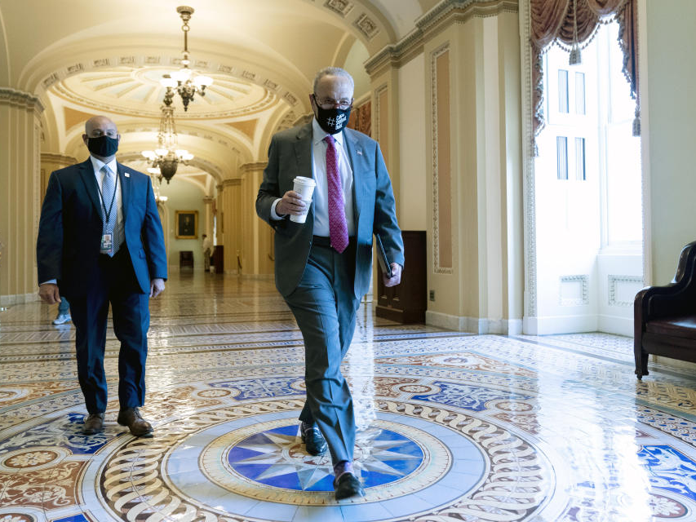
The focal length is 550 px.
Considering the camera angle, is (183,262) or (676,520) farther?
(183,262)

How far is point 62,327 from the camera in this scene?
20.8ft

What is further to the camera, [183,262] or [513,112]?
[183,262]

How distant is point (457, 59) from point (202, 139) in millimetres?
14974

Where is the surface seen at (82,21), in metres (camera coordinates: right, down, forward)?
(-4.65, -4.18, 9.50)

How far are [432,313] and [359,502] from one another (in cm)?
490

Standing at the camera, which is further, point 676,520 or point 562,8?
point 562,8

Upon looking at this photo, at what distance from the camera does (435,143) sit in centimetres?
652

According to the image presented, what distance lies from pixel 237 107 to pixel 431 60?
10.2 meters

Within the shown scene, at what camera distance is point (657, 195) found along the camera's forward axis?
4234 millimetres

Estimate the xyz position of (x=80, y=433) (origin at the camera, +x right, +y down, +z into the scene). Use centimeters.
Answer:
(-126, 82, 257)

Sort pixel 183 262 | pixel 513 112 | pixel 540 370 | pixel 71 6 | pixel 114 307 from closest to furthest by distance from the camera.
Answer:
1. pixel 114 307
2. pixel 540 370
3. pixel 513 112
4. pixel 71 6
5. pixel 183 262

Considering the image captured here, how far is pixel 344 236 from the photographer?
2.04 metres

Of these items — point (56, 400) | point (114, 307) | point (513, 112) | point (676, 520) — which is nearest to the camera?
point (676, 520)

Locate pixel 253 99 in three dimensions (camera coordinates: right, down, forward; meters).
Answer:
(-2.61, -4.44, 15.03)

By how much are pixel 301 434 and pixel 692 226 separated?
127 inches

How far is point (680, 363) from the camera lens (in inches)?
158

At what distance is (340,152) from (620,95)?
16.2ft

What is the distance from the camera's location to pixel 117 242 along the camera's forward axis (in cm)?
253

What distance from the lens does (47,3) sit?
8.84 metres

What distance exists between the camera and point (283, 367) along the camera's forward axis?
4.11 meters

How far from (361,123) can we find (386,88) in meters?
2.30

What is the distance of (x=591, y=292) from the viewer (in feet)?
19.7
